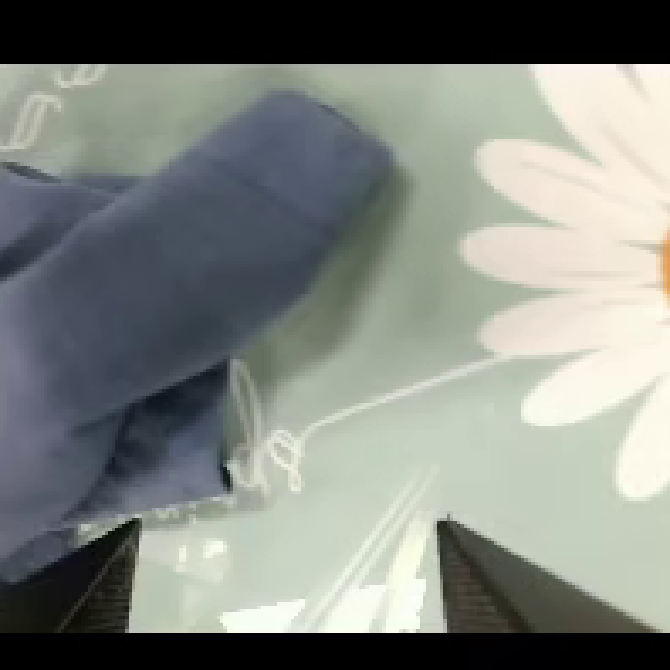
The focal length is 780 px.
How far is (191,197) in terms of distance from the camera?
8.14 inches

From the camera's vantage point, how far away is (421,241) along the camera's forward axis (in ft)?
0.661

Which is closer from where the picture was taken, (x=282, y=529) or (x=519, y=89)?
(x=519, y=89)

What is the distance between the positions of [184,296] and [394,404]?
68mm

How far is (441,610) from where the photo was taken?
0.252 meters

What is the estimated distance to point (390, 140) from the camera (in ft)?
0.635

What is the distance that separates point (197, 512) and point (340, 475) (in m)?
0.066

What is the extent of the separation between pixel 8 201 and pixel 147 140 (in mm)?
55

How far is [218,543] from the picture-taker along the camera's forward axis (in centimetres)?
28.3

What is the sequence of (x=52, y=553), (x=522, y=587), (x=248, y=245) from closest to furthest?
(x=522, y=587)
(x=248, y=245)
(x=52, y=553)

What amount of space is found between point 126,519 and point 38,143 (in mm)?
147

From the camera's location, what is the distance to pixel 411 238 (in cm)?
20.2

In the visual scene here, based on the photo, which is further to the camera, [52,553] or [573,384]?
[52,553]

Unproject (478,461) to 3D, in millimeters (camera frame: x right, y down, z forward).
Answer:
(41, 36, 222)

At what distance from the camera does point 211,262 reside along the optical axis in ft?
0.696

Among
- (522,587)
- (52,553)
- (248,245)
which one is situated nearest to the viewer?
(522,587)

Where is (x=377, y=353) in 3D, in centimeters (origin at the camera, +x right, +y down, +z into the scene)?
(1.2, 0.5, 22.1)

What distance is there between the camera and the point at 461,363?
211 mm

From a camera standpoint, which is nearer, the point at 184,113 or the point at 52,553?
the point at 184,113

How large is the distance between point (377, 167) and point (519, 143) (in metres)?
0.034

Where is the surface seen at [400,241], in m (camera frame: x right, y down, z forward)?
(0.017, -0.024, 0.204)

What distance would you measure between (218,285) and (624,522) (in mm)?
128

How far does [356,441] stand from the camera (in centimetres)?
23.8
